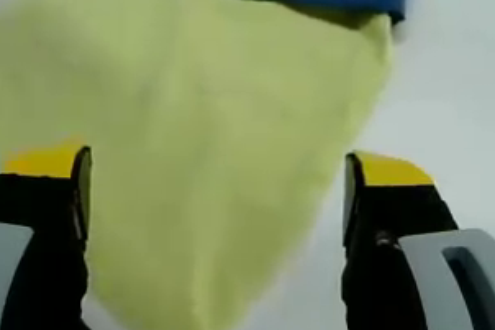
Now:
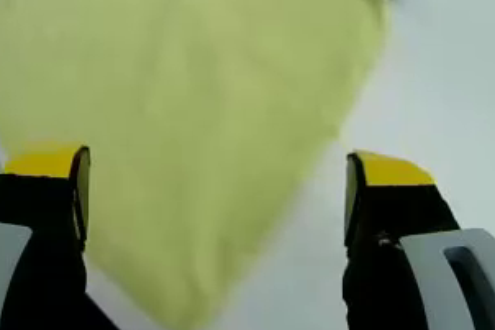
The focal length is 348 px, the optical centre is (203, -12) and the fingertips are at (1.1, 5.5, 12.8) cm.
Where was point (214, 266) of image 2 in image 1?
[212, 298]
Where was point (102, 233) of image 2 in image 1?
[99, 263]
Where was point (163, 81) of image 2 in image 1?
[162, 118]
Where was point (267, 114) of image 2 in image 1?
[266, 155]
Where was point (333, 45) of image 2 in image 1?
[334, 87]
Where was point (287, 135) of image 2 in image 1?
[286, 176]
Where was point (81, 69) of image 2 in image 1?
[80, 101]
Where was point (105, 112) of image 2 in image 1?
[105, 142]
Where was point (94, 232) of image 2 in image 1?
[94, 243]
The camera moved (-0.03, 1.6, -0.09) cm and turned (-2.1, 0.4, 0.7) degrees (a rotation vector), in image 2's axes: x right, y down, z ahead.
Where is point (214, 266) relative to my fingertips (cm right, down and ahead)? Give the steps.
Match in image 1: (212, 298)
Lens distortion: too large to triangulate
Depth ≈ 11.4 cm
Right of the camera ≈ 0.4 cm
Down from the camera ≈ 11.9 cm
From the fingertips = (right, down, depth) - fingertips = (0.4, 11.9, 11.4) - (1.1, 5.5, 12.8) = (-0.7, 6.4, -1.4) cm
Between the fingers? no
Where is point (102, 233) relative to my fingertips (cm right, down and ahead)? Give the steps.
Match in image 1: (99, 263)
Lens distortion: too large to triangulate
Depth ≈ 13.4 cm
Right of the camera ≈ -4.9 cm
Down from the camera ≈ 12.0 cm
From the fingertips = (right, down, depth) - fingertips = (-4.9, 12.0, 13.4) - (1.1, 5.5, 12.8) = (-6.0, 6.5, 0.6) cm
Between the fingers? no
